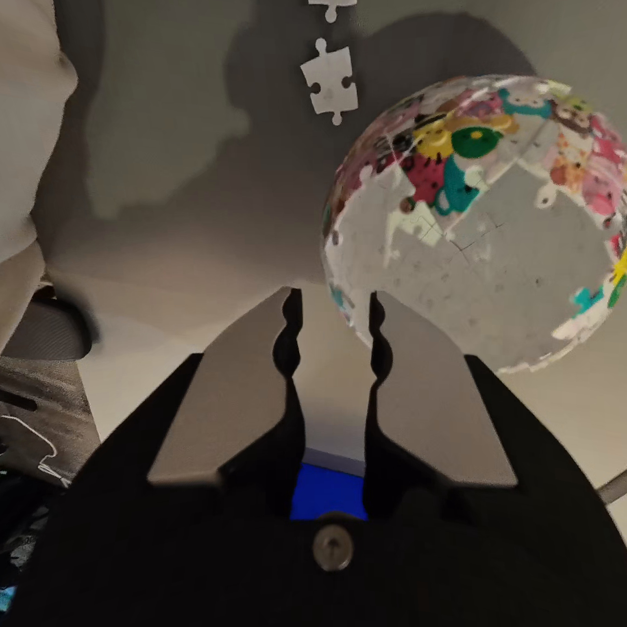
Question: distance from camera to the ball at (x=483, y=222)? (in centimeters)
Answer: Around 9.3 centimeters.

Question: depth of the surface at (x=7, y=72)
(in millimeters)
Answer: Depth: 176 millimeters.

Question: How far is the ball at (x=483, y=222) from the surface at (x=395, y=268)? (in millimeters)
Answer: Somewhere around 31 millimeters.

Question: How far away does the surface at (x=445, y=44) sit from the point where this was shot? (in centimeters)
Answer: It's about 16.7 centimeters away.

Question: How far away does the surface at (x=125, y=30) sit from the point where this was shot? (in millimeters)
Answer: I'd estimate 205 millimeters.

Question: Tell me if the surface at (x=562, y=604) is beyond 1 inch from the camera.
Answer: Yes

